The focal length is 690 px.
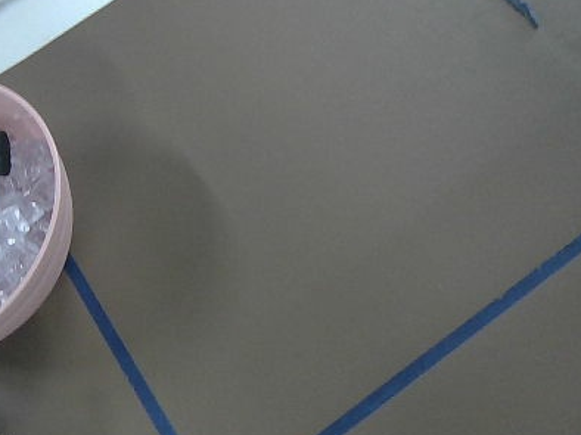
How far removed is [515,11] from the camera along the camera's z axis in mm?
555

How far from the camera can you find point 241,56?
56.4 cm

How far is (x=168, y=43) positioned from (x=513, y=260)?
1.066 feet

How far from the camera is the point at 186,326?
1.608 ft

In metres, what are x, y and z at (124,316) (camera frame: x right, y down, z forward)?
(-0.121, 0.072, 0.496)

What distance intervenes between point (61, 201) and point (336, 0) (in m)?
0.29

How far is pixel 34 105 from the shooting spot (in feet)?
1.86

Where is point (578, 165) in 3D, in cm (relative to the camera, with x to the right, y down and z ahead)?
(20.5, -3.7, 50.6)

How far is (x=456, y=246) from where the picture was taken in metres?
0.49

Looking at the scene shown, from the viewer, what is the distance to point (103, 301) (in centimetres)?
50.2

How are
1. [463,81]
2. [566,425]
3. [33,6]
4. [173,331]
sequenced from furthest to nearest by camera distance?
[33,6]
[463,81]
[173,331]
[566,425]

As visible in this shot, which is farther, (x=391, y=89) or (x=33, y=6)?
(x=33, y=6)

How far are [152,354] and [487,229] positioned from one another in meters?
0.25

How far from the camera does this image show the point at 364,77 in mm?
547

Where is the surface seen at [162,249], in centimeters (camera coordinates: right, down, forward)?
(-9.6, 2.4, 51.2)

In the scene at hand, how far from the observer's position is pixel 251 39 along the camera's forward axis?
56.9 cm

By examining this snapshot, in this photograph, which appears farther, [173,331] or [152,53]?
[152,53]

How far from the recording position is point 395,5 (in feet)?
1.86

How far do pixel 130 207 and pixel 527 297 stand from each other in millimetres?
294

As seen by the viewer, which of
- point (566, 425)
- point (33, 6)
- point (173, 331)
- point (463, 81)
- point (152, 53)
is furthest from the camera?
point (33, 6)

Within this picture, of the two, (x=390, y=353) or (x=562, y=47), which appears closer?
(x=390, y=353)

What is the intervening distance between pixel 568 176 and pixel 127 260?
326mm

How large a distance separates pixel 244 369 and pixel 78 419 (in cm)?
12.1
